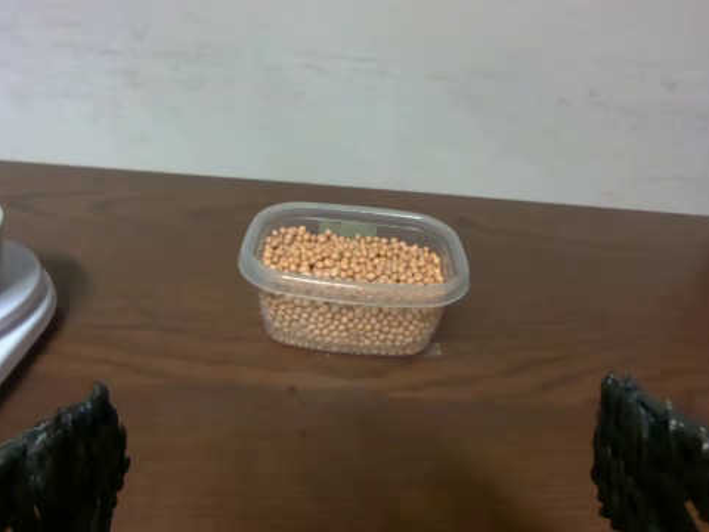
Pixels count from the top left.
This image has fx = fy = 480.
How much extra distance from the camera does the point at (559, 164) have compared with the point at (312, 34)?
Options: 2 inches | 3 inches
3 inches
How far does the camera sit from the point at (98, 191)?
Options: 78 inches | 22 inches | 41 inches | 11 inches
22 inches
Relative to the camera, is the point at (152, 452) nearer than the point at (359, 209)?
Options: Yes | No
Yes
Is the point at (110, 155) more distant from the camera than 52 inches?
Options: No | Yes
No
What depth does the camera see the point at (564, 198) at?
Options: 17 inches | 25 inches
25 inches
